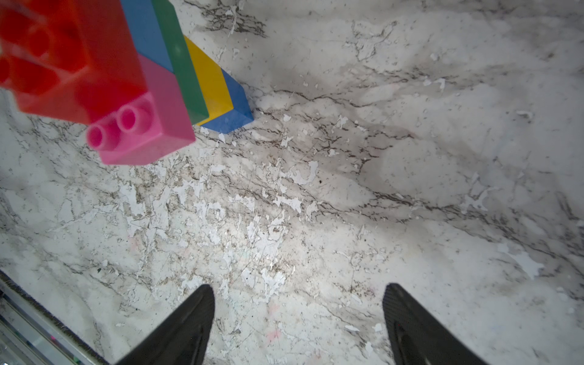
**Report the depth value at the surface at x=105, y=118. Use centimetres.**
7.5 centimetres

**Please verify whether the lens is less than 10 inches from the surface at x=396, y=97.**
Yes

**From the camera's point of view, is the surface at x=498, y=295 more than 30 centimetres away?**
No

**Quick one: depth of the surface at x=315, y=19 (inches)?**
6.9 inches

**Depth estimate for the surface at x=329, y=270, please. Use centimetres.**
18.2 centimetres

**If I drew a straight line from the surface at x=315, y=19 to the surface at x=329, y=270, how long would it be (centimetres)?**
20.4 centimetres

